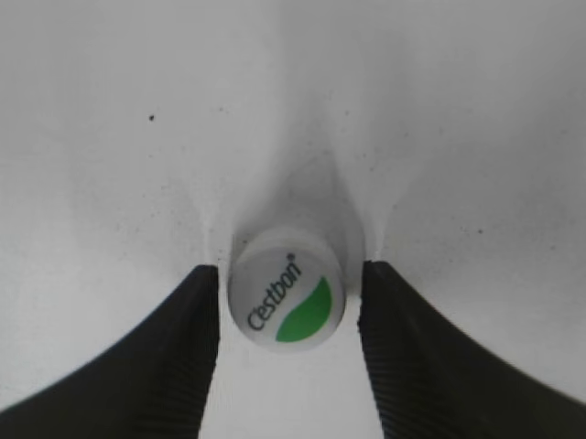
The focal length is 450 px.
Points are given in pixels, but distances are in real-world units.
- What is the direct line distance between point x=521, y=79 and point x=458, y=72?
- 0.014 m
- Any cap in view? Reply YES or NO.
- YES
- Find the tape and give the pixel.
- can't see any tape
